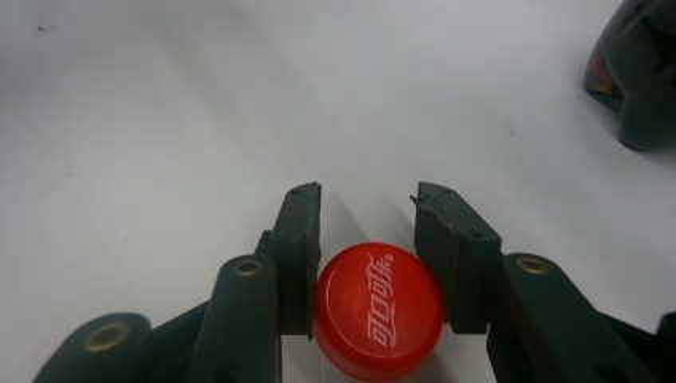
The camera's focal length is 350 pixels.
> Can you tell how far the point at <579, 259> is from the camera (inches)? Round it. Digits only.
4
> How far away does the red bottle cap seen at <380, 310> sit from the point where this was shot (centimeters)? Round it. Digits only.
7
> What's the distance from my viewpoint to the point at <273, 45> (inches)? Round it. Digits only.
6
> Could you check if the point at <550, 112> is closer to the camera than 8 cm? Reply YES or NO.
NO.
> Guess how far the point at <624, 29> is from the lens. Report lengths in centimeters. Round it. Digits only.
11
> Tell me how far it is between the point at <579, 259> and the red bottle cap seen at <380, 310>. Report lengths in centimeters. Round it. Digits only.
7
